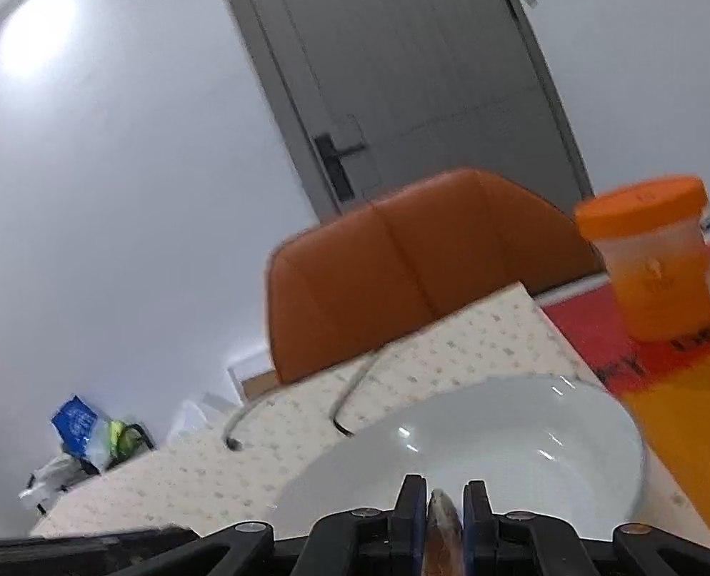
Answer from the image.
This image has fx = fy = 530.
Tell me whether point (x=681, y=256) is closer to the camera than point (x=190, y=409). -> yes
Tell me whether point (x=466, y=575) is closer to the camera than point (x=60, y=180). -> yes
Tell me whether point (x=418, y=305) is closer to the camera than point (x=305, y=9). -> yes
